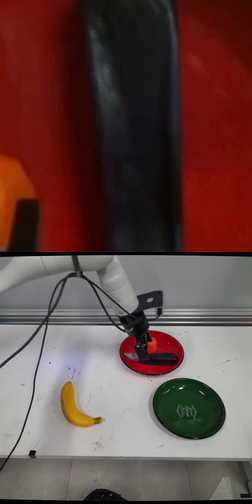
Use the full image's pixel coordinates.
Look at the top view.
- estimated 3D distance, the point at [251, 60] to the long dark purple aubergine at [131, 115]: 0.059 metres
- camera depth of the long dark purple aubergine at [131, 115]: 0.251 metres
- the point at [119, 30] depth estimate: 0.252 metres
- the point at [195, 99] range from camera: 0.274 metres
